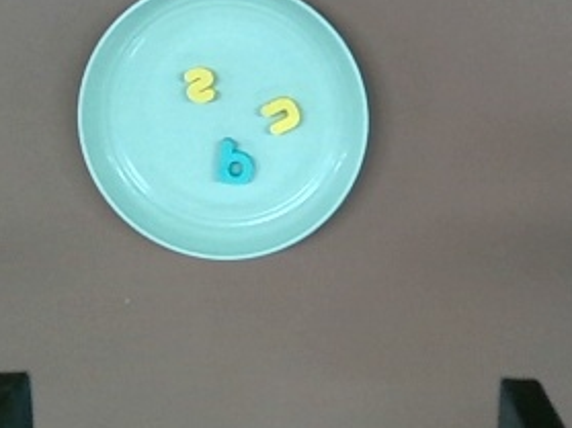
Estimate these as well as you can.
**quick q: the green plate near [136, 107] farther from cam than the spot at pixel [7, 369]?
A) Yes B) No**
B) No

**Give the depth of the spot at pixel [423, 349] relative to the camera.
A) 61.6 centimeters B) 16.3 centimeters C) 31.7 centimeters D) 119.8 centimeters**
A) 61.6 centimeters

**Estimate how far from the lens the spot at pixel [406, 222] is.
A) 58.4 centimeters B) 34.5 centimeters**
A) 58.4 centimeters

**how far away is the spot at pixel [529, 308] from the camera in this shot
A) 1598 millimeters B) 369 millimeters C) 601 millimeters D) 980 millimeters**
C) 601 millimeters

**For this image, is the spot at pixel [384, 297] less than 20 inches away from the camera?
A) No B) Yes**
A) No

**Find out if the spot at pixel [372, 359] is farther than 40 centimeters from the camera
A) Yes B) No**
A) Yes

